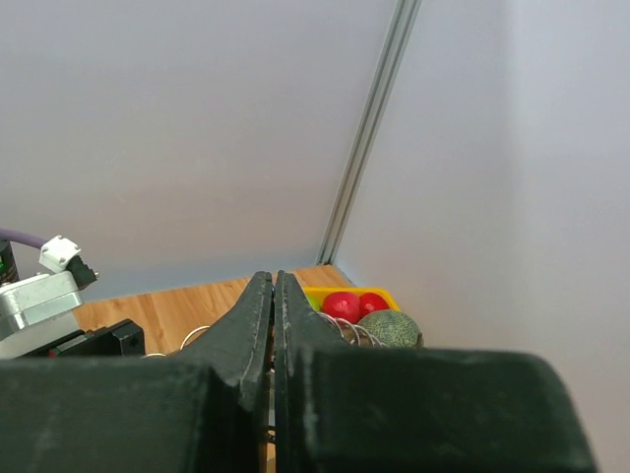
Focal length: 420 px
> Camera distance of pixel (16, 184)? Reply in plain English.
I'd estimate 61.0 centimetres.
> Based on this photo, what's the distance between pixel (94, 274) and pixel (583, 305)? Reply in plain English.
It comes to 64.9 centimetres.
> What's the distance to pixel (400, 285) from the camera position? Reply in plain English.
91.1 centimetres from the camera.
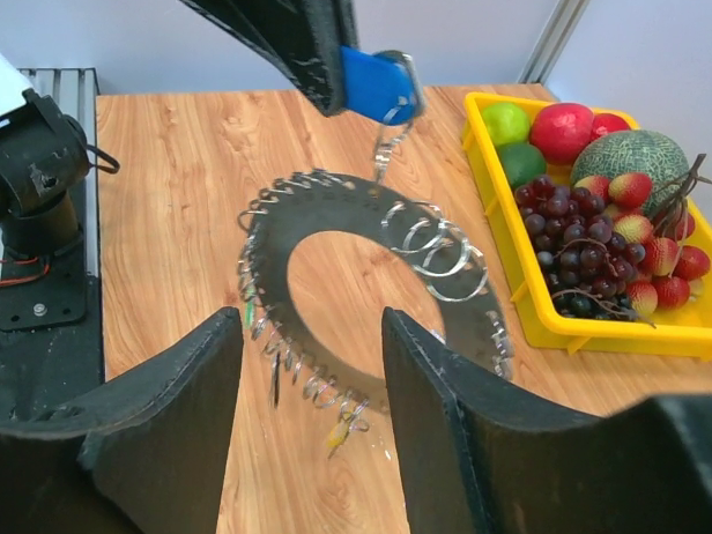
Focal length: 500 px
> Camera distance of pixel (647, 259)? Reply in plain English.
I'd estimate 53.2 centimetres.
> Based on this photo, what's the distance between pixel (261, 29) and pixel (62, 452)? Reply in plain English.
It comes to 16.7 centimetres.
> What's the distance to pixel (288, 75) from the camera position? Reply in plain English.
18.3 centimetres from the camera.
